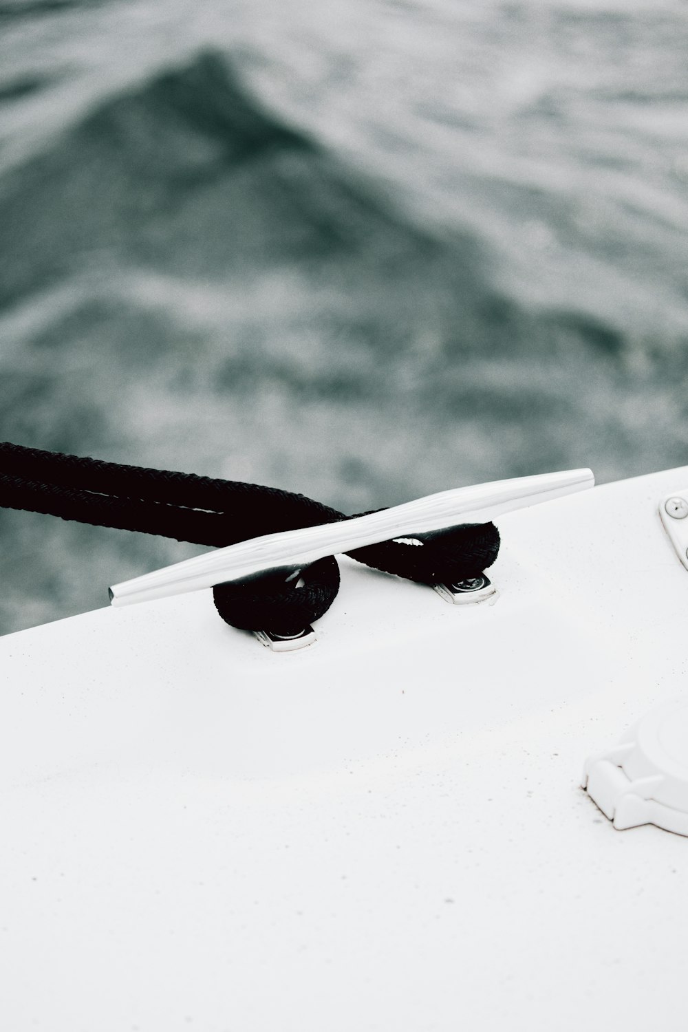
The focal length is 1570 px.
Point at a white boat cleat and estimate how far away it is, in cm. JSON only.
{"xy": [349, 536], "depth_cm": 75.6}
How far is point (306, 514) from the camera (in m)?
0.786
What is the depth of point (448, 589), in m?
0.790
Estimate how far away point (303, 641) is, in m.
0.756
